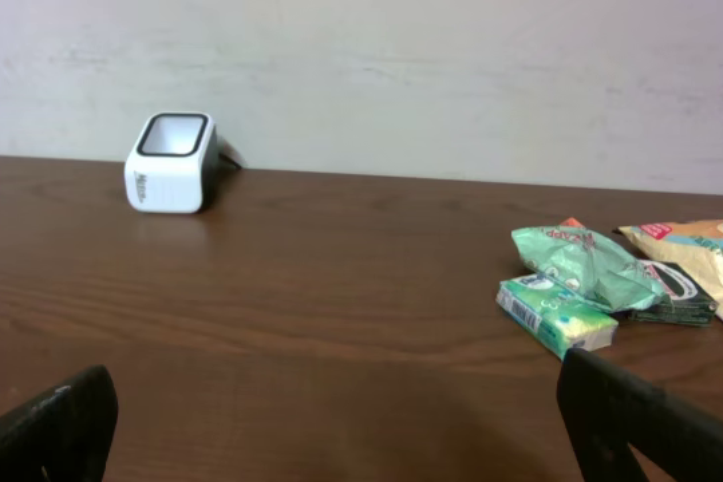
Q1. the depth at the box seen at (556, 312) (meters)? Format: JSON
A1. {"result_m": 0.330}

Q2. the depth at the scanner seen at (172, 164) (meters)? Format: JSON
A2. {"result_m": 0.482}

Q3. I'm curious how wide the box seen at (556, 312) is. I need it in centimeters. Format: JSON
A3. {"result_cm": 4.5}

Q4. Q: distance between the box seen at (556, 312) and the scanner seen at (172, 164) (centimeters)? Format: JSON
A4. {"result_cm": 40.4}

